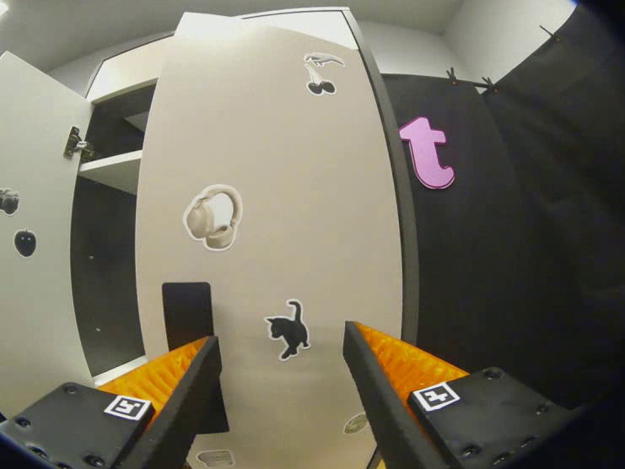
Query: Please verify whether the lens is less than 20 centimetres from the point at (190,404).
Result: yes
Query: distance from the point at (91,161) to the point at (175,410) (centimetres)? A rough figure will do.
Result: 50
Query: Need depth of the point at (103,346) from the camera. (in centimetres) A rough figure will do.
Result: 38
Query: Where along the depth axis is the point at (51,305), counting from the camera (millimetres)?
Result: 259
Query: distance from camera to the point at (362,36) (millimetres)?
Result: 340
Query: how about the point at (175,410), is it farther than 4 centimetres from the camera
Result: yes
